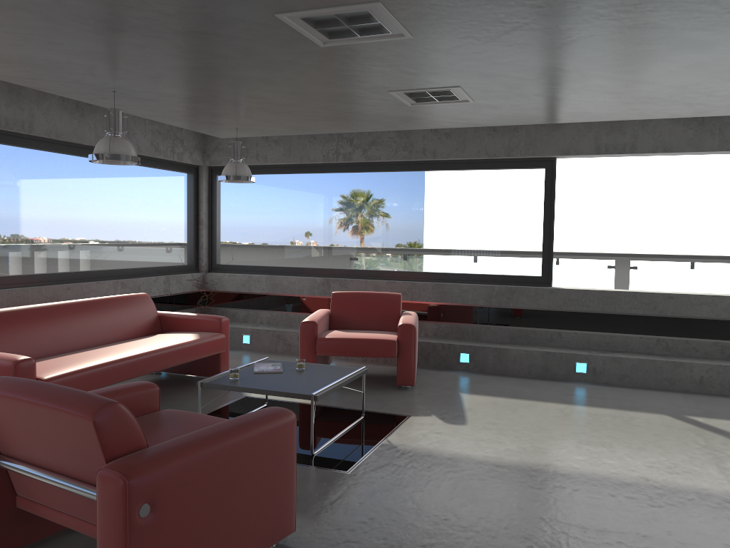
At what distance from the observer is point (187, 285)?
8.55 m

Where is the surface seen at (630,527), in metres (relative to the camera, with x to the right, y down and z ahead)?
(1.42, 1.35, 3.38)

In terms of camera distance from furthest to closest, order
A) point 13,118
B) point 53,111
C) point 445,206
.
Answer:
1. point 445,206
2. point 53,111
3. point 13,118

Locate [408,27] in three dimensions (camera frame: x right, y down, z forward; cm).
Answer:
(23, -131, 337)

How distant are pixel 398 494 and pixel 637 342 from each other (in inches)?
168

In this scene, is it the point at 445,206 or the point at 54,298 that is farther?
the point at 445,206

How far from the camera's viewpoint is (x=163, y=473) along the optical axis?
2.41 meters

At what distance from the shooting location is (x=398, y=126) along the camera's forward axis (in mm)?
6436

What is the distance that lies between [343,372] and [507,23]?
9.65 feet

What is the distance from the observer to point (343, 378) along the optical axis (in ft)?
15.9

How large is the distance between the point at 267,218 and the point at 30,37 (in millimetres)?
5122

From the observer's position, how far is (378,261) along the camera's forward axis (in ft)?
26.7

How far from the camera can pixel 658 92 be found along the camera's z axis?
475 centimetres

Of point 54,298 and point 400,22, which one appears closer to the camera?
point 400,22

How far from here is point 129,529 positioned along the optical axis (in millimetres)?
2295

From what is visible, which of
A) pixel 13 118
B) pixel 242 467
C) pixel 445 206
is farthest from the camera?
pixel 445 206

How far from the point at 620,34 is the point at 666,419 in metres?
3.46

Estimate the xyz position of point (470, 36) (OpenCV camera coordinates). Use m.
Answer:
(0.58, -1.31, 3.50)

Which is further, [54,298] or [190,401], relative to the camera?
[54,298]

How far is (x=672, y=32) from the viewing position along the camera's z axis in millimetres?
3374

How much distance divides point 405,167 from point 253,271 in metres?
2.58

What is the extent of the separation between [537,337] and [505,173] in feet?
6.49

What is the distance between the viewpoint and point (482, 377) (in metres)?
6.91
